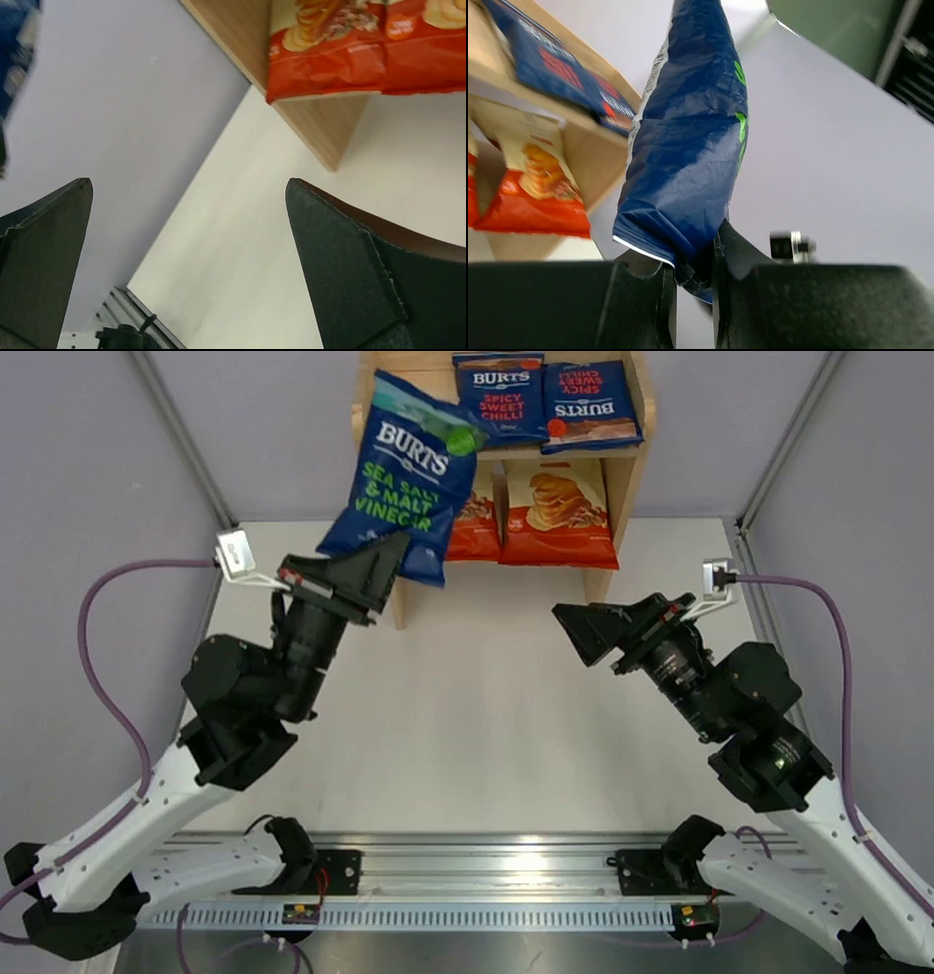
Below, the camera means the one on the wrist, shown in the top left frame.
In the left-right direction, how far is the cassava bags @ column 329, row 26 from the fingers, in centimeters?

I'd say 17.5 centimeters right.

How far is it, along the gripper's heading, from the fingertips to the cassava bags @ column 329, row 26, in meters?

Looks like 0.304 meters.

